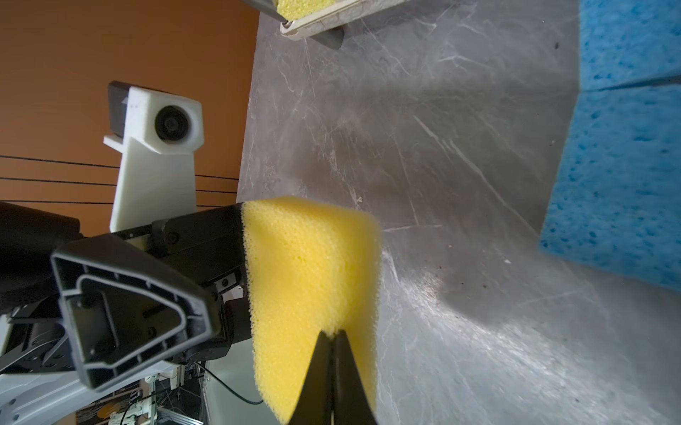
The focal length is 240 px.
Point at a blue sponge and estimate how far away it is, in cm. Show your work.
Location: (613, 216)
Edges: (610, 90), (610, 271)
Size in the image = 271 − 90 = 181 px
True size ≈ 7.7 cm
Depth = focal length × true size ÷ size in the image = 240 × 7.7 ÷ 181 = 10.2 cm
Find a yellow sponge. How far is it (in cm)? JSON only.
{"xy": [313, 245], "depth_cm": 9.7}
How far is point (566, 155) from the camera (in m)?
0.120
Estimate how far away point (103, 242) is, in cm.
11.1
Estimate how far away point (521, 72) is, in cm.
14.8
